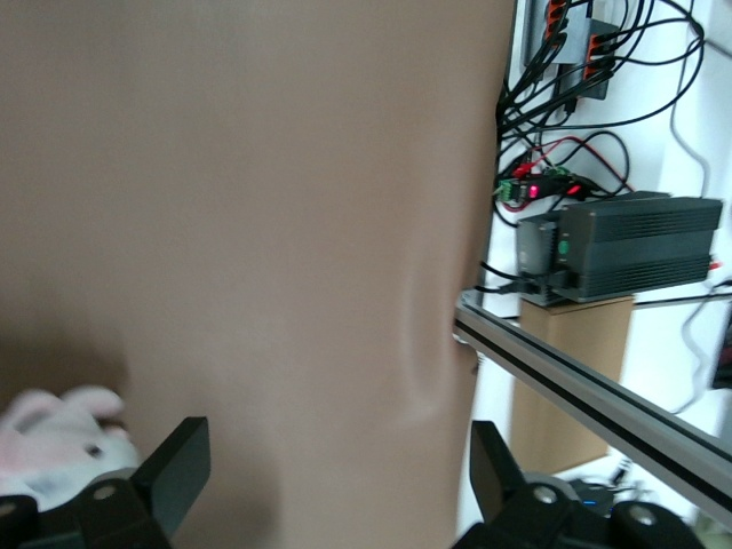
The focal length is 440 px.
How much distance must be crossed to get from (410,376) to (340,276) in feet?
0.61

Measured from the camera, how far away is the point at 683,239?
1.934 ft

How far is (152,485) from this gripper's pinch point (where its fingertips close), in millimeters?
68

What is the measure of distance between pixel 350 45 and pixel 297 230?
0.693ft

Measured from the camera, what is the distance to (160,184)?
0.45m

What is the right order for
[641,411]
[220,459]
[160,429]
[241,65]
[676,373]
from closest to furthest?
[641,411] → [241,65] → [160,429] → [220,459] → [676,373]

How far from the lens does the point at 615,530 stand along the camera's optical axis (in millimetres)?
95

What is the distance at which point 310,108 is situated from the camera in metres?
0.48

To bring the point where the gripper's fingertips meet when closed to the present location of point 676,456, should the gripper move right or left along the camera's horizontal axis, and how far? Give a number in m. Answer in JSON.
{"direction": "right", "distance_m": 0.227}

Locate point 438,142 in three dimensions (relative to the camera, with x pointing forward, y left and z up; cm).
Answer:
(54.8, -8.6, 17.0)

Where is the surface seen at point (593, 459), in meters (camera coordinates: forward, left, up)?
(0.746, -0.379, -0.305)

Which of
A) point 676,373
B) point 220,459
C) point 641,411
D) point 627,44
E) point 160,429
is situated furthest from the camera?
point 676,373

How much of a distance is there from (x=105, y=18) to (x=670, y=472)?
595 millimetres

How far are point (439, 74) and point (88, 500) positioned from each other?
1.760 ft

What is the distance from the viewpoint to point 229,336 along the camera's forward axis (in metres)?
0.52

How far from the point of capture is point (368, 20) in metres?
0.48

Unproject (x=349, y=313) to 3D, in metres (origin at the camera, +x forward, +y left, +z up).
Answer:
(0.566, 0.026, -0.044)

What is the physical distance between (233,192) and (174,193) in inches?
2.36

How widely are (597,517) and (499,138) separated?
1.823 ft

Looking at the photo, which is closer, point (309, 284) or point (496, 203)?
point (309, 284)

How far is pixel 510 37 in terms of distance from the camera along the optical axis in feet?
1.80

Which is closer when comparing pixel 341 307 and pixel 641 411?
pixel 641 411

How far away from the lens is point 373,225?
0.55m

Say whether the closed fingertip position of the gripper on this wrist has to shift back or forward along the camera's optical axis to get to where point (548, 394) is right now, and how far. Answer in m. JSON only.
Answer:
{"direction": "forward", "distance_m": 0.286}

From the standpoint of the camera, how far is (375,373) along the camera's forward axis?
1.977ft

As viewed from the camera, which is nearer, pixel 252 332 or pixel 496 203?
pixel 252 332

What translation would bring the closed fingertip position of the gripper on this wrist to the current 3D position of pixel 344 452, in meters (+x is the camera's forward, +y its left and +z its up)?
(0.455, 0.024, -0.180)
